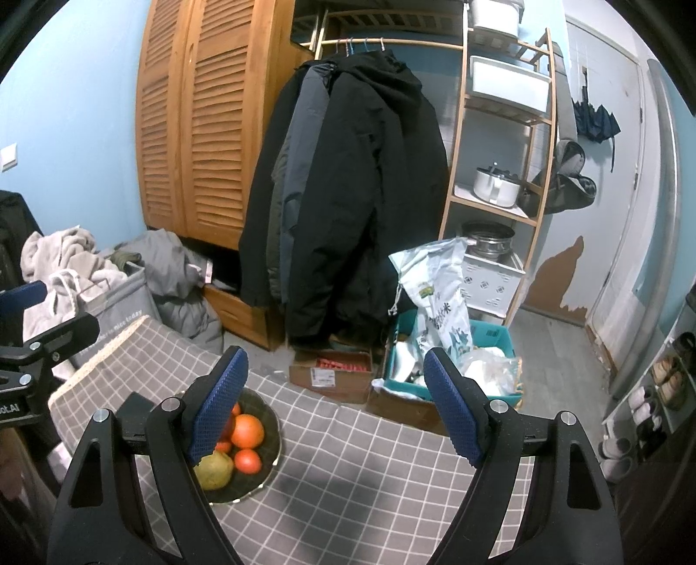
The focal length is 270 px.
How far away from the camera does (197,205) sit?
84.5cm

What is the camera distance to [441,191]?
2.541 ft

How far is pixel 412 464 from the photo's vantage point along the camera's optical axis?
1.215 ft

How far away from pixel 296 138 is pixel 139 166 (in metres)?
0.876

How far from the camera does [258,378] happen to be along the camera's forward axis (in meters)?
0.503

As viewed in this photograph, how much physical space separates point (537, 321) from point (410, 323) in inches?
48.19

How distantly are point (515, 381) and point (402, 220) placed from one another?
1.530 ft

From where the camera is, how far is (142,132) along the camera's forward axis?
0.804m

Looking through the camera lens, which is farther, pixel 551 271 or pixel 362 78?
pixel 551 271

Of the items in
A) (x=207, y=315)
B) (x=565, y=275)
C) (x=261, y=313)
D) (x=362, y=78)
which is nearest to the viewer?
(x=362, y=78)

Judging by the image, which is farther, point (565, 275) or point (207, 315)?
point (565, 275)

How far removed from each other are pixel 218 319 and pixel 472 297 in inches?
38.17

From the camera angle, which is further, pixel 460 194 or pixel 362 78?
pixel 460 194

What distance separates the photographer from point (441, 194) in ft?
2.547

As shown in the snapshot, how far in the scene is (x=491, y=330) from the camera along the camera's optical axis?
0.710m

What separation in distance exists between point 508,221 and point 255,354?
3.761 ft

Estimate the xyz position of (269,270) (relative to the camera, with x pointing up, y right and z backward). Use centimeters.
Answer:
(2.8, -18.1, -71.5)

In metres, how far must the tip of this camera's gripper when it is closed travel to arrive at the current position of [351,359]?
0.801

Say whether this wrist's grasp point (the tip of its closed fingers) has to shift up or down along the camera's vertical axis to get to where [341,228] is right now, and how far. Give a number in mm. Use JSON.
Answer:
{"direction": "up", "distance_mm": 152}

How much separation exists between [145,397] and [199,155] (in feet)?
2.434

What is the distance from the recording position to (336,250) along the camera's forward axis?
594mm

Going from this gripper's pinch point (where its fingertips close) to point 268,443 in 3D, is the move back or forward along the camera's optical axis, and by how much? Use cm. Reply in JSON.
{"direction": "forward", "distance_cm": 24.6}

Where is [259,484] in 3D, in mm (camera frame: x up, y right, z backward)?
(-300, -114, -300)

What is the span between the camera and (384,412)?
0.623 m

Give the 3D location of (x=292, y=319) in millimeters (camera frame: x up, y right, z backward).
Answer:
(-100, -115, -689)

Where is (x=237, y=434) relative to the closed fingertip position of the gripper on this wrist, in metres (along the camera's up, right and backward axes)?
(-0.207, -0.159, -0.226)

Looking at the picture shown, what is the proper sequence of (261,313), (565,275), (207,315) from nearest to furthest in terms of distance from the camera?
1. (261,313)
2. (207,315)
3. (565,275)
